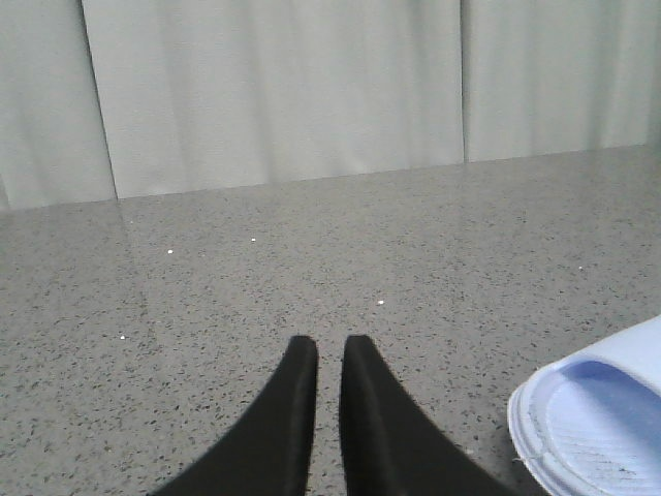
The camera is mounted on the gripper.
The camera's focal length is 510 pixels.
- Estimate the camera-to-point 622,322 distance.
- About 11.8 inches.
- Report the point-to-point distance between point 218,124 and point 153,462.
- About 17.3 inches.
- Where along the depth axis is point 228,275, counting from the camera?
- About 15.6 inches.
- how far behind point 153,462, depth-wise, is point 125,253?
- About 9.0 inches.
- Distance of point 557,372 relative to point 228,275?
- About 9.8 inches.
